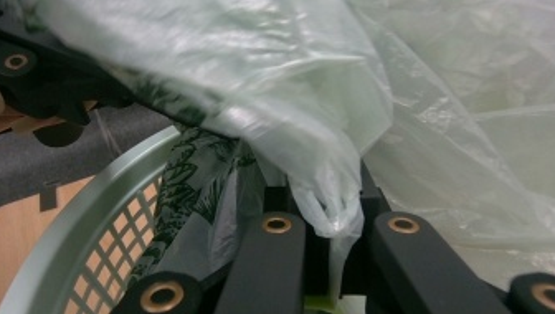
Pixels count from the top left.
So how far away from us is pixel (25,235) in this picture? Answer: Approximately 468 millimetres
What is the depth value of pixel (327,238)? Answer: Approximately 78 millimetres
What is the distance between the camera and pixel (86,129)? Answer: Approximately 1614 millimetres
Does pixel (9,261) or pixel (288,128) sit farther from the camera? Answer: Pixel (9,261)
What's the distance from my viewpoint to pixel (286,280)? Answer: Approximately 56 millimetres
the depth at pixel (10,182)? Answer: Approximately 1375 millimetres
